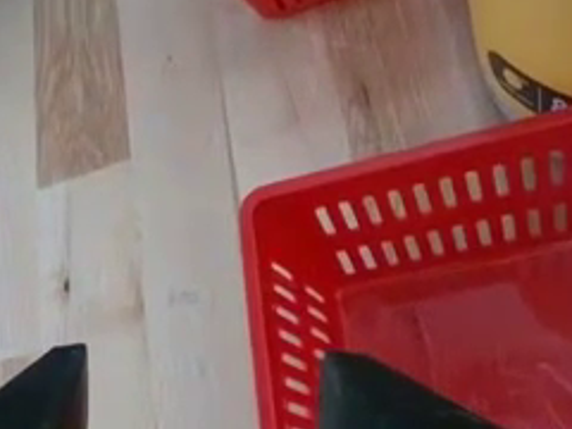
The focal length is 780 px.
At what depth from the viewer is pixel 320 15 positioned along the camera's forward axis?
0.319 m

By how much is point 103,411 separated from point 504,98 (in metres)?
0.173

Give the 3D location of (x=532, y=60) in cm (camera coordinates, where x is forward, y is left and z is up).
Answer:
(22.4, -6.4, 4.1)

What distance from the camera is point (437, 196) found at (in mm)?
233

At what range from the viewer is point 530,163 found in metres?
0.226

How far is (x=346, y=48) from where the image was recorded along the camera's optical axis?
1.018ft

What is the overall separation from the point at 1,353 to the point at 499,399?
0.186 m

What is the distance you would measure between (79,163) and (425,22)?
0.488 feet

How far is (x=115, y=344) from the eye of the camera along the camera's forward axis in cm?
28.8

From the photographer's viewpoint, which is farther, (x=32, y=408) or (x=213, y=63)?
(x=213, y=63)

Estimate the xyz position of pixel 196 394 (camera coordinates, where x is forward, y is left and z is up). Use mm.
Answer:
(271, 32, -64)

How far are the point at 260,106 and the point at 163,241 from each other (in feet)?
0.217

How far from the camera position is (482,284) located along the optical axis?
0.259m

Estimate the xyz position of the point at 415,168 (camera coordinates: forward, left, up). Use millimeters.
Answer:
(223, -34, 13)

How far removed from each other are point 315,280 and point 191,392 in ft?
0.201

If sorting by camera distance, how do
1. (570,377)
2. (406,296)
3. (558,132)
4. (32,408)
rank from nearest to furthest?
(32,408) < (558,132) < (570,377) < (406,296)

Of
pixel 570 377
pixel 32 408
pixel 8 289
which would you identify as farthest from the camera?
pixel 8 289

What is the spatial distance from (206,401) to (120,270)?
0.213 feet

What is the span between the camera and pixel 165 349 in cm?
28.1

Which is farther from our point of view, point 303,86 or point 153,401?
point 303,86

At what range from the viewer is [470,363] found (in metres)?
0.251

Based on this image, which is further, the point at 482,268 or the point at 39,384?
the point at 482,268

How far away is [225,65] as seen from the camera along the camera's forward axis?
324 mm
